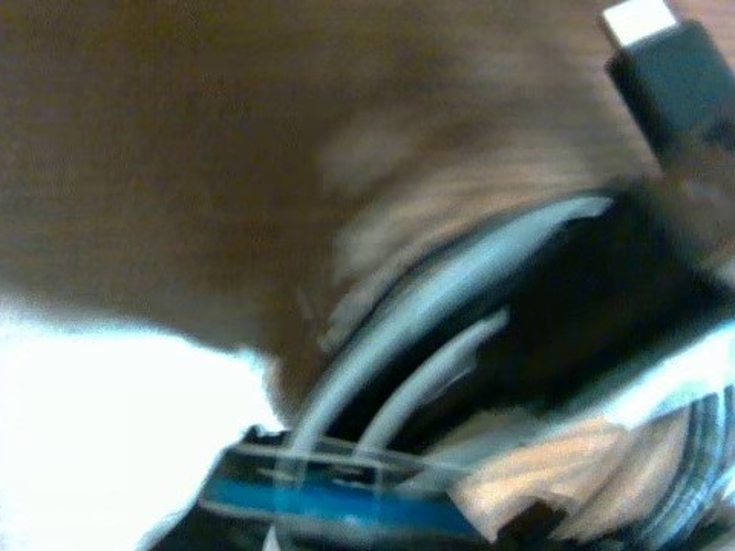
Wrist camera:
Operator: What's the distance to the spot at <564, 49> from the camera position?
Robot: 10.4 cm
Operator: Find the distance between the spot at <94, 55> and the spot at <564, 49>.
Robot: 8.9 cm
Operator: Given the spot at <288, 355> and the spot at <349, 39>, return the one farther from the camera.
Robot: the spot at <288, 355>
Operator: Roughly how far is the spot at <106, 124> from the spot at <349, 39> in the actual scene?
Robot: 4.4 cm
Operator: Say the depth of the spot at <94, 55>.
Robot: 7.3 cm
